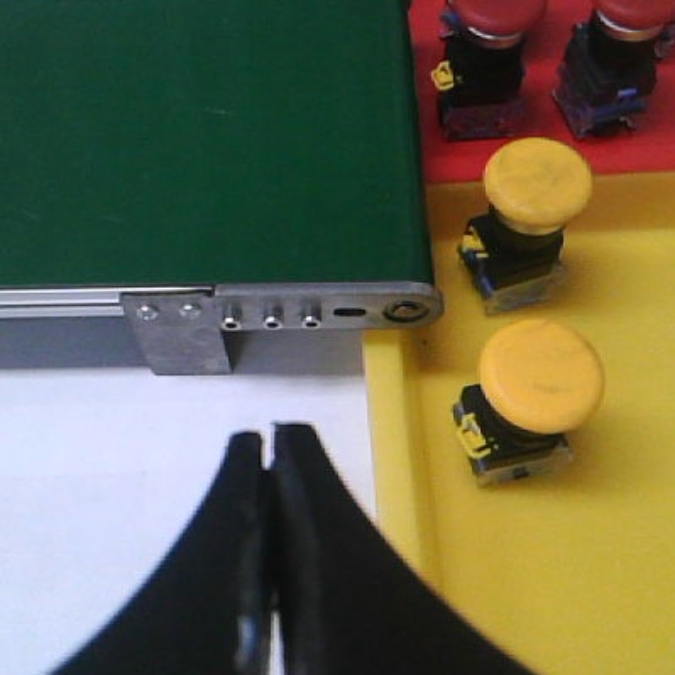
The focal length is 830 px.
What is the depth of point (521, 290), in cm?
34.3
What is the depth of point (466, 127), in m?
0.395
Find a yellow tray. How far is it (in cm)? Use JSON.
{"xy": [648, 565], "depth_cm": 30.4}
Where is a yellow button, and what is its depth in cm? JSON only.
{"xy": [543, 378], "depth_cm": 26.2}
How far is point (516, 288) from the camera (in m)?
0.340
